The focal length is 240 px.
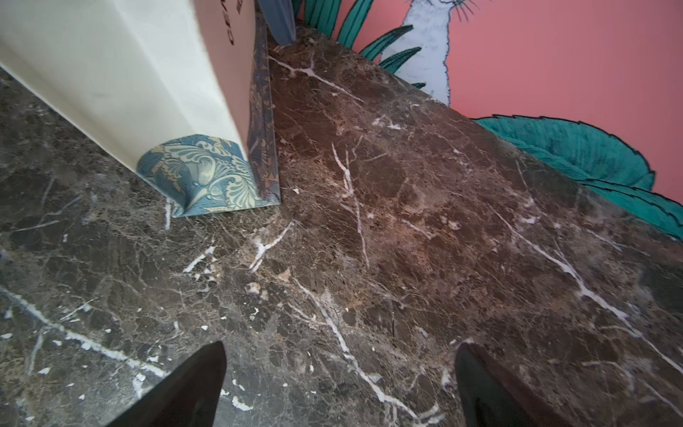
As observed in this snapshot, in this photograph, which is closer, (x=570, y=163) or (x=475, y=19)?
(x=475, y=19)

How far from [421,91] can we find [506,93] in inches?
4.57

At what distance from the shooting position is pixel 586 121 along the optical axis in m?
0.294

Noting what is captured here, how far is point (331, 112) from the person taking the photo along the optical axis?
360mm

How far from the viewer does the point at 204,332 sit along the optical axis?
0.814 feet

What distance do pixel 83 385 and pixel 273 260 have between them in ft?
0.661

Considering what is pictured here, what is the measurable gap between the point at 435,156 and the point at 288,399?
13.19 inches

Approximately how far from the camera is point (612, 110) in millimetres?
273

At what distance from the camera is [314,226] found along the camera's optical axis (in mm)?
297

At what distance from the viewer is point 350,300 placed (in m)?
0.271

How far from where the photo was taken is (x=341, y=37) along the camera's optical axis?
40.1 cm

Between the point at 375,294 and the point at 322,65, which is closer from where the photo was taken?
the point at 375,294

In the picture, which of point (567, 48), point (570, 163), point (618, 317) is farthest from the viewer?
point (570, 163)

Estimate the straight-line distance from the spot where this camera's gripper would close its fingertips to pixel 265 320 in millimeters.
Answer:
187

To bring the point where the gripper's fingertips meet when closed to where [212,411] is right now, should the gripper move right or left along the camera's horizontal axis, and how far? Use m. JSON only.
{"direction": "left", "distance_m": 0.046}

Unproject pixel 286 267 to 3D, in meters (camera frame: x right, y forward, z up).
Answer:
(-0.060, 0.277, -0.052)

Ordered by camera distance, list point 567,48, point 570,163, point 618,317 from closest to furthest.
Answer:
1. point 567,48
2. point 618,317
3. point 570,163

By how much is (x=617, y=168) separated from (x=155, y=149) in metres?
0.538

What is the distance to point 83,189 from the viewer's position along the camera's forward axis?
290 millimetres

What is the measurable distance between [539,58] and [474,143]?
4.43 inches

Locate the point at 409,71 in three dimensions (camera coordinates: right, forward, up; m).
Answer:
(0.110, 0.372, 0.215)

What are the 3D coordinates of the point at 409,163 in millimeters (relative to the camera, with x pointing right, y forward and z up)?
(101, 341, 74)

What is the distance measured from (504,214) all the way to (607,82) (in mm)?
162

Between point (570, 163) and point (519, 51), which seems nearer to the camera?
point (519, 51)

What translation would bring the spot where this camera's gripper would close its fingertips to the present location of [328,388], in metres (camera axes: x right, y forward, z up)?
(-0.011, 0.146, -0.108)

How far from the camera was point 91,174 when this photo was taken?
0.297m

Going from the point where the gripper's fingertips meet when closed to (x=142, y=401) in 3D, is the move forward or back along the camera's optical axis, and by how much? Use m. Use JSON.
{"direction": "back", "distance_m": 0.031}
